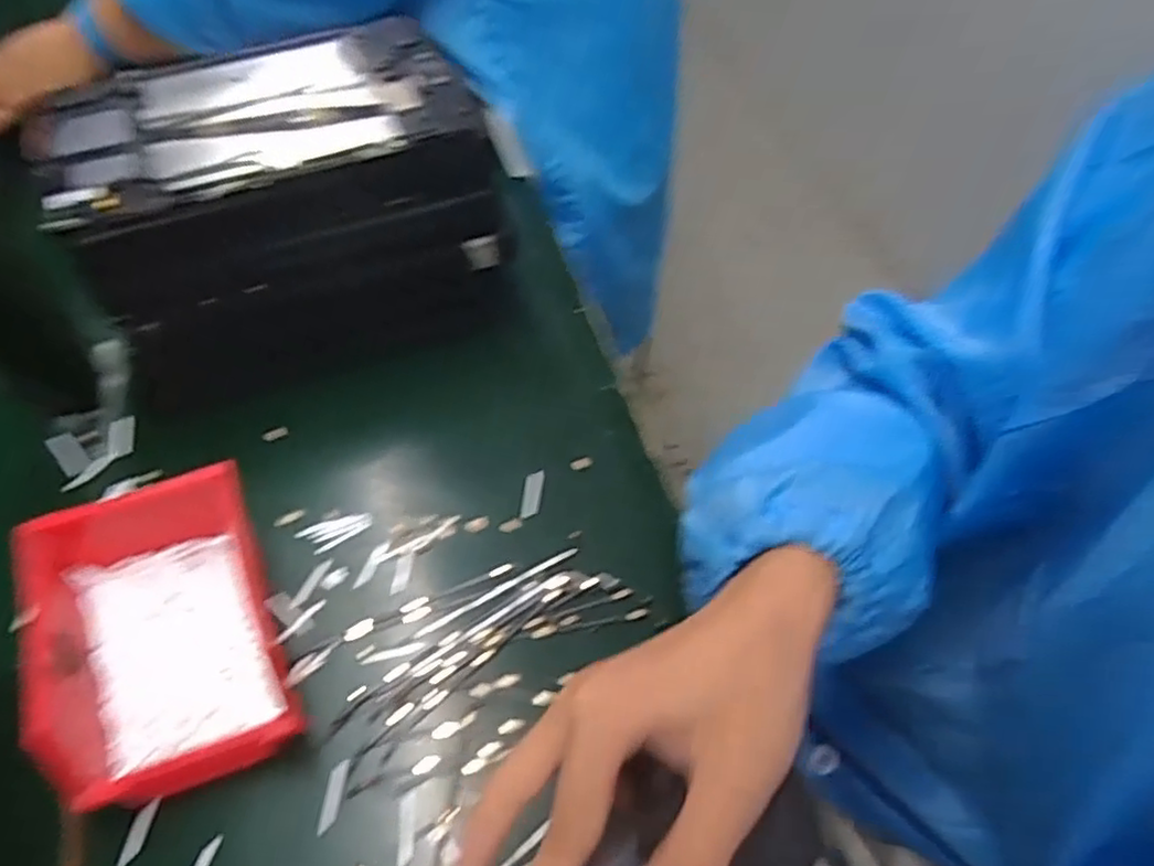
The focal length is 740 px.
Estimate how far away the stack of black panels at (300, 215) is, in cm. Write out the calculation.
Edges: (44, 227), (484, 116)
Actual size ≈ 29.2 cm
Size in pixels = √((484 - 44)² + (227 - 116)²) = 454 px
Distance from the camera = focal length · actual size / size in pixels = 740 · 29.2 / 454 = 47.6 cm
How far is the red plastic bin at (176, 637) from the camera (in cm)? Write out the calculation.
Edges: (101, 499), (179, 794)
Actual size ≈ 15.5 cm
Size in pixels = √((179 - 101)² + (794 - 499)²) = 305 px
Distance from the camera = focal length · actual size / size in pixels = 740 · 15.5 / 305 = 37.6 cm
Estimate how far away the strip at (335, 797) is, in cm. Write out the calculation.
Edges: (342, 760), (324, 835)
Actual size ≈ 3.8 cm
Size in pixels = √((342 - 324)² + (835 - 760)²) = 77 px
Distance from the camera = focal length · actual size / size in pixels = 740 · 3.8 / 77 = 36.5 cm
